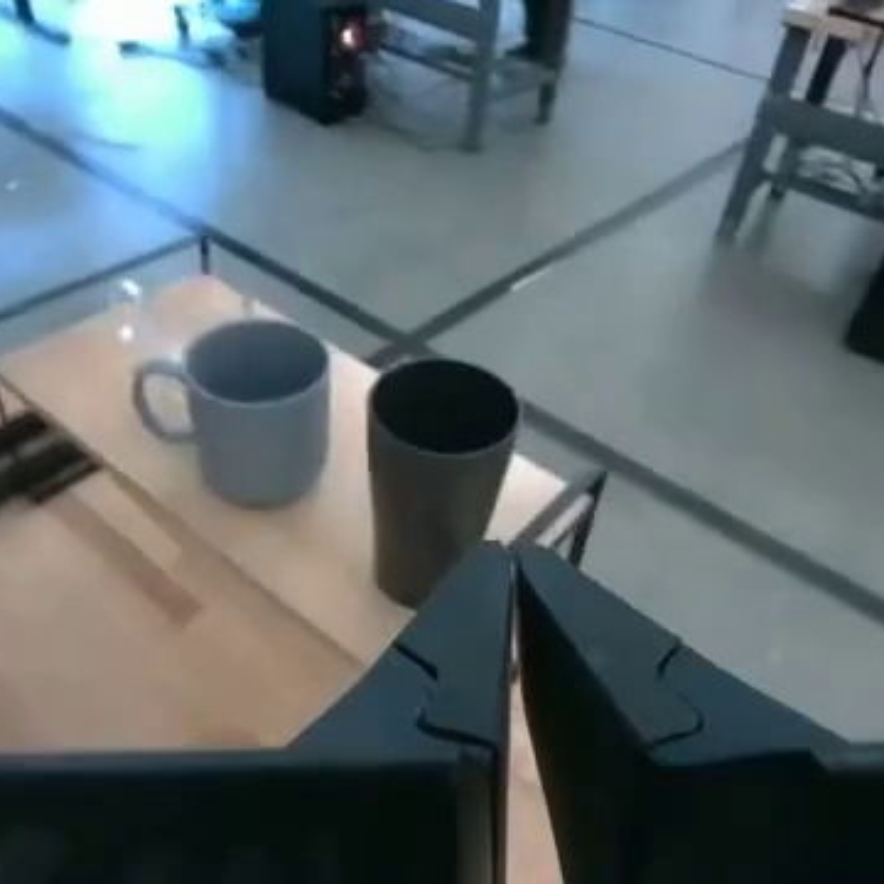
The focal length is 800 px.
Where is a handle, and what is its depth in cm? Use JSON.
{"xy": [153, 369], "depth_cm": 54.2}
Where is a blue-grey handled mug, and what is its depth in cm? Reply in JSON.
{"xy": [251, 372], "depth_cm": 50.9}
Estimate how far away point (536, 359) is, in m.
2.39
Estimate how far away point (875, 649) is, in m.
1.72
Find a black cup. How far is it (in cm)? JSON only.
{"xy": [443, 406], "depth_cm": 43.4}
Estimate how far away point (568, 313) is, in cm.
259.1
